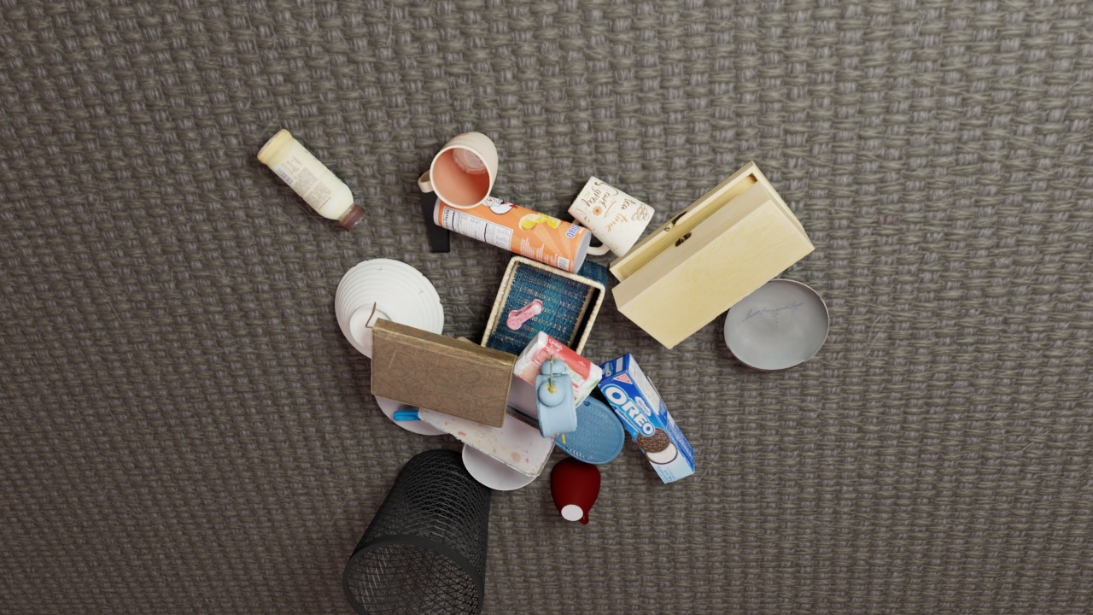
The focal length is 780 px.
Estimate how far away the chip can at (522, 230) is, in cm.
108.2
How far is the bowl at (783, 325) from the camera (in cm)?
113.8
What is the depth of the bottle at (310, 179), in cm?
110.9
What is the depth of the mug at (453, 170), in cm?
105.2
